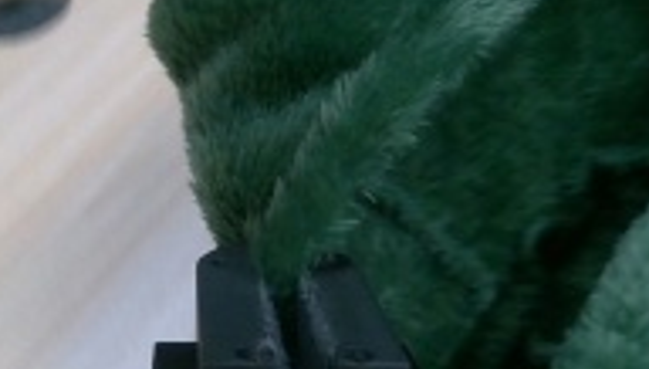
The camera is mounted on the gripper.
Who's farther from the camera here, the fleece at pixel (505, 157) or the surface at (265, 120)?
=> The fleece at pixel (505, 157).
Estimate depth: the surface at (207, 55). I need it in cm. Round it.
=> 12 cm.
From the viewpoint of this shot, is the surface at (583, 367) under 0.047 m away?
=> No.
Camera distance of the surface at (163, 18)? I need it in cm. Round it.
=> 12 cm.
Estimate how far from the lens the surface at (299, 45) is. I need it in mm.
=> 105 mm.
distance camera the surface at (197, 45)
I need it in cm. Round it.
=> 12 cm.
